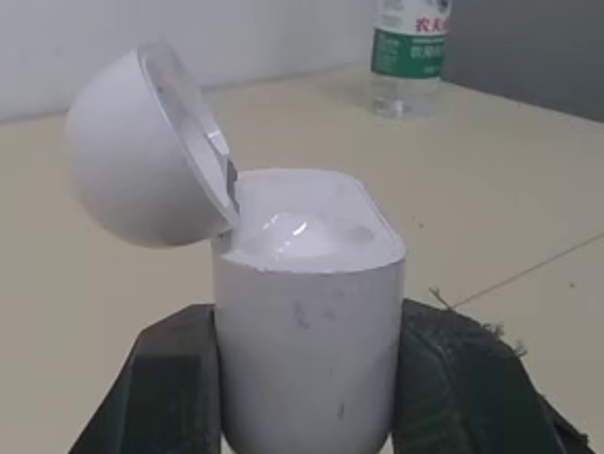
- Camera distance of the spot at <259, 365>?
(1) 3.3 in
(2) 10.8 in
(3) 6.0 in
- (1) 3.3 in
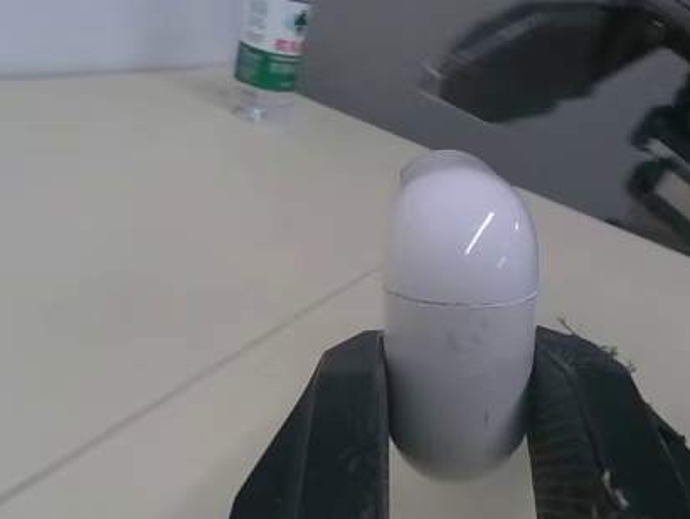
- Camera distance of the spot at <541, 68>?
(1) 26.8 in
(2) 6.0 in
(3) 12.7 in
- (2) 6.0 in
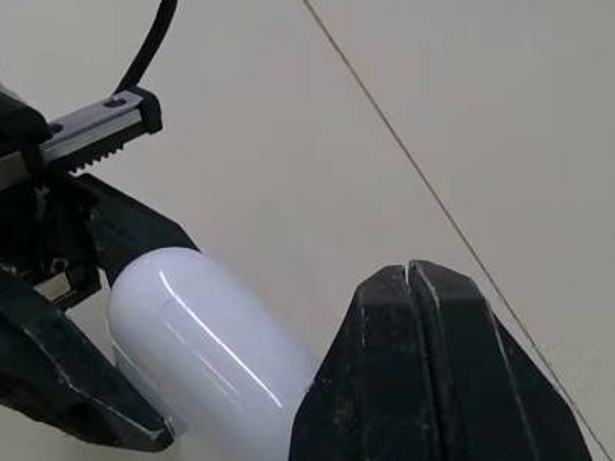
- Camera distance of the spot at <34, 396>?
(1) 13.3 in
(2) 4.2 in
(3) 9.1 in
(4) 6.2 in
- (2) 4.2 in
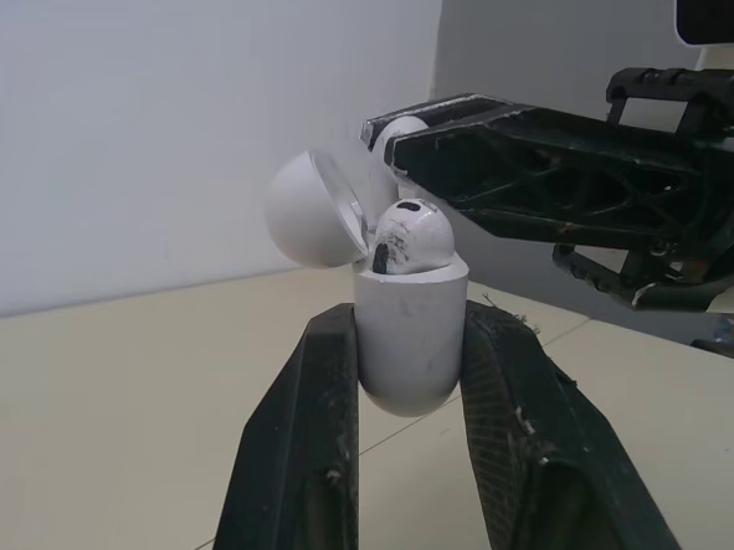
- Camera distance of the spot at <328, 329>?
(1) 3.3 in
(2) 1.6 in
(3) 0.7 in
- (1) 3.3 in
